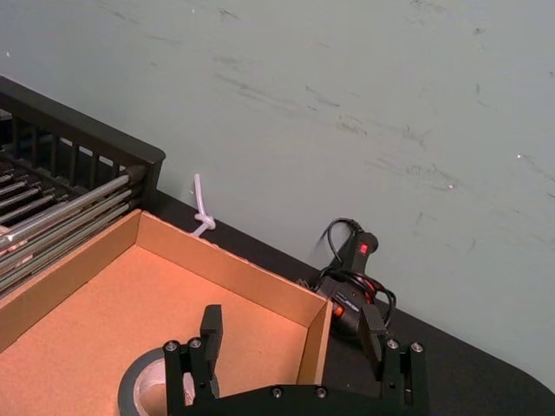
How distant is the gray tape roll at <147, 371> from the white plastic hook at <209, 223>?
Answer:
Around 19.4 cm
